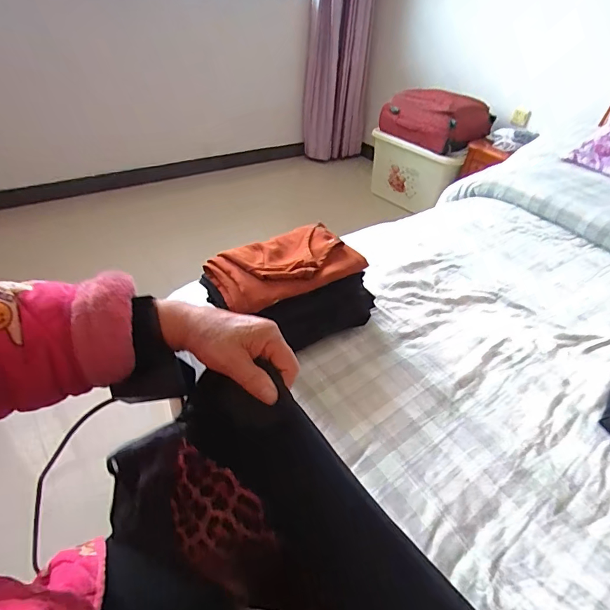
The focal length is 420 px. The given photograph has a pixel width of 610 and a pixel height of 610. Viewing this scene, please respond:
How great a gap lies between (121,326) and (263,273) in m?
0.37

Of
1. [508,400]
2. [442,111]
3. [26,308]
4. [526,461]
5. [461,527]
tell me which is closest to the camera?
[26,308]

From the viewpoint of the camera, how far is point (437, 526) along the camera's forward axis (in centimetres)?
54.0

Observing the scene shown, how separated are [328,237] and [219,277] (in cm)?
24.4

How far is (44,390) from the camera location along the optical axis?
0.36m

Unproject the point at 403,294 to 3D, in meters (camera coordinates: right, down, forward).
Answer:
(0.220, -0.023, 0.932)

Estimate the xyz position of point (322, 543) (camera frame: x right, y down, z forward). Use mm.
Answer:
(15, 206, 362)

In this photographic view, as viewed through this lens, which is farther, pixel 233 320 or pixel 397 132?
pixel 397 132

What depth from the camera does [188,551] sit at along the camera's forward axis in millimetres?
385

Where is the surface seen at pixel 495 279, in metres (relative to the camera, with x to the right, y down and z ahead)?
(0.473, -0.064, 1.036)

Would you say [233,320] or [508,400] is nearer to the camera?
[233,320]

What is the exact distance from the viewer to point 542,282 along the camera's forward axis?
104.8cm

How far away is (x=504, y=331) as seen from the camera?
863mm

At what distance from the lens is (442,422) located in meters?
0.67

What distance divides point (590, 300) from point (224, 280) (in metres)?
0.87

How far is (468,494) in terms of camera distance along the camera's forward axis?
576 mm

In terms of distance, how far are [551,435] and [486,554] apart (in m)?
0.24

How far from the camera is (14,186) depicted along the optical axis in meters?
2.38

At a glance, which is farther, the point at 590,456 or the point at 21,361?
the point at 590,456

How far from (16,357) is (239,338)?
0.18 meters

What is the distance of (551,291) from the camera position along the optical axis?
1021 mm

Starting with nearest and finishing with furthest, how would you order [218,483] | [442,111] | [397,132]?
[218,483] → [442,111] → [397,132]

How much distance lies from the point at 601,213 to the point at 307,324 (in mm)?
1089
